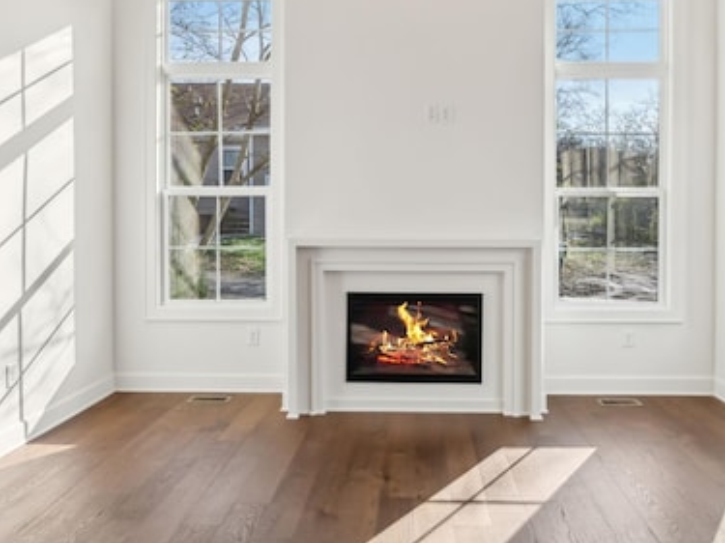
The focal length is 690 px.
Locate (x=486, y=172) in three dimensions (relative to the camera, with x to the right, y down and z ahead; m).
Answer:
(0.76, -0.61, 4.15)

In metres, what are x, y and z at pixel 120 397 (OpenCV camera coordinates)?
(-1.58, 0.81, 4.70)

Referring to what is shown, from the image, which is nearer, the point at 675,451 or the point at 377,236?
the point at 675,451

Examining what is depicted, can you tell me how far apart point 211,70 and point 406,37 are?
1.45 meters

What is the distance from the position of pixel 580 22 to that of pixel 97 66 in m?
3.23

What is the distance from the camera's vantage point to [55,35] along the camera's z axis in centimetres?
394

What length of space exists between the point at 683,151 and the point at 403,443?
105 inches

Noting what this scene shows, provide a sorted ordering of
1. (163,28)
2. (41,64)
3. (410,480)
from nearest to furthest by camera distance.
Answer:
1. (410,480)
2. (41,64)
3. (163,28)

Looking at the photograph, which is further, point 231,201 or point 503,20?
point 231,201

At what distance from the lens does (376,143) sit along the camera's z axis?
4.18 meters

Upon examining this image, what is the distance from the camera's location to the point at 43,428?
396 cm

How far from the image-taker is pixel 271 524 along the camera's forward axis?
8.96 feet

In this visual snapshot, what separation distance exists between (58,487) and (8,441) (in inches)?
26.1

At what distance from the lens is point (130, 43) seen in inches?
184

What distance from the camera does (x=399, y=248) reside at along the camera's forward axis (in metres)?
4.16

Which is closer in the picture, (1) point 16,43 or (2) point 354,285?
(1) point 16,43

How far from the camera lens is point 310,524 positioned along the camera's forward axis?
8.92 feet

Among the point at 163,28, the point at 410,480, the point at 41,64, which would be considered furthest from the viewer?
the point at 163,28

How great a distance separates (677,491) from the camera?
296 centimetres

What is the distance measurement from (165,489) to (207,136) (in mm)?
2533

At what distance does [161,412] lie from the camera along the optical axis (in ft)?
14.1

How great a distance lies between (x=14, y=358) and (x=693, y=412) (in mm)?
3829

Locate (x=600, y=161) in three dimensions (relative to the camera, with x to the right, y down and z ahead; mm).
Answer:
(1628, -755, 4583)
